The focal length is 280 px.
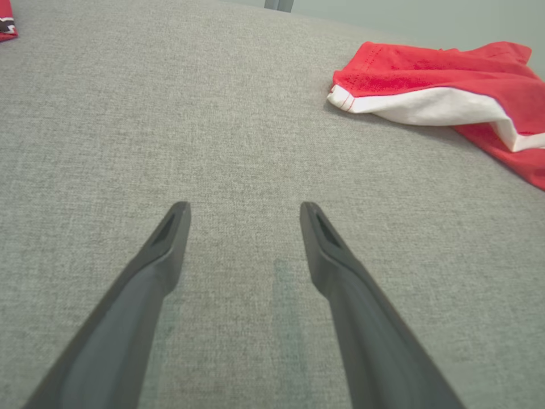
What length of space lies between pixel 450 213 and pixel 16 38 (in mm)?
317

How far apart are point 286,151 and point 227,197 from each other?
51 millimetres

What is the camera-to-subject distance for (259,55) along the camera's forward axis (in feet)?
0.754

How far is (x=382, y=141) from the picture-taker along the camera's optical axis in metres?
0.196

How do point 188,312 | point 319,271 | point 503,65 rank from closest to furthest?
point 319,271
point 188,312
point 503,65

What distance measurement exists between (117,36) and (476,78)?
0.927 ft

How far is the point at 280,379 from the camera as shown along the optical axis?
4.28 inches

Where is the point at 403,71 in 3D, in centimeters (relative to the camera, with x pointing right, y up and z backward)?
(9.8, 10.0, -21.6)

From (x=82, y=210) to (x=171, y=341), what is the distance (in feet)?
0.230

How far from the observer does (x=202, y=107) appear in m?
0.171

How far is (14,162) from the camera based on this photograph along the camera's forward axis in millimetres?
117

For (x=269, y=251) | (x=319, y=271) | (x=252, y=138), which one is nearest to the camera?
(x=319, y=271)

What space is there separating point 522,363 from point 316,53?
0.855ft

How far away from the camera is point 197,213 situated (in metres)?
0.131

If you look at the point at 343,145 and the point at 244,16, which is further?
the point at 244,16

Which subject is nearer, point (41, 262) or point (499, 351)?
point (41, 262)

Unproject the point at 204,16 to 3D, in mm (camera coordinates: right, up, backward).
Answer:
(-67, 188, -260)

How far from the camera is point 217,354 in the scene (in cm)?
10.6

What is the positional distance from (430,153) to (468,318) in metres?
0.109

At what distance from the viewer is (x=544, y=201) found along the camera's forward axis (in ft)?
0.688

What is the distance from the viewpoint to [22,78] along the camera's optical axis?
147 millimetres

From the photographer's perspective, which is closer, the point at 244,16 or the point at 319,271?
the point at 319,271

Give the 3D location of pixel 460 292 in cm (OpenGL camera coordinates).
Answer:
(9.4, -4.4, -15.0)
